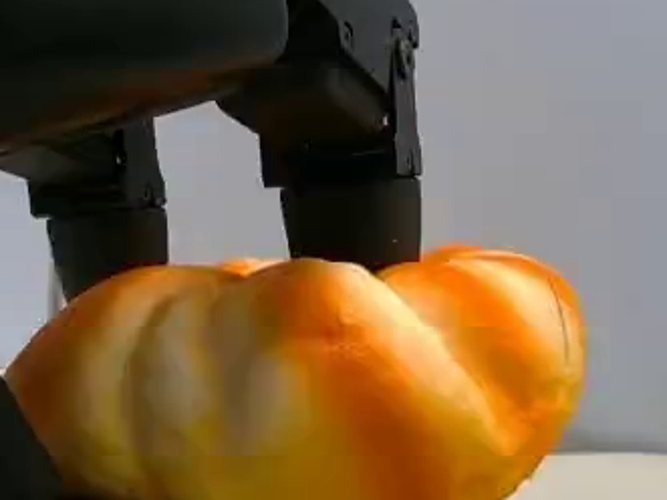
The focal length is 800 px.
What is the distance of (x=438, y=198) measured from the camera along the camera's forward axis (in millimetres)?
418

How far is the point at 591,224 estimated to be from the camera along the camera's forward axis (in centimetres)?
41.9

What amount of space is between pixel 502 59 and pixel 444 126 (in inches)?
1.70

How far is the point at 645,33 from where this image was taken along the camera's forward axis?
0.395 meters

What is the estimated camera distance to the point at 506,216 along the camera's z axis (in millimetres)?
419

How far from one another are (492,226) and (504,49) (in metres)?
0.090

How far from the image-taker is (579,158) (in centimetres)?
41.1

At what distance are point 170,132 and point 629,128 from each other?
0.235 metres

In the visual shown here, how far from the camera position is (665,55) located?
397mm

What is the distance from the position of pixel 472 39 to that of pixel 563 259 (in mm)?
124

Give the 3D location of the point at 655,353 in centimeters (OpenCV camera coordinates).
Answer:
(17.4, 5.6, 43.5)

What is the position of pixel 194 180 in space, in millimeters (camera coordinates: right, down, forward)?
(-75, -37, 424)

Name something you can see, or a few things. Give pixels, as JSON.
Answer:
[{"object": "roll", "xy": [309, 406]}]

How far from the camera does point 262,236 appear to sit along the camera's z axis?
0.430 meters

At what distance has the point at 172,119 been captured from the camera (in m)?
0.418
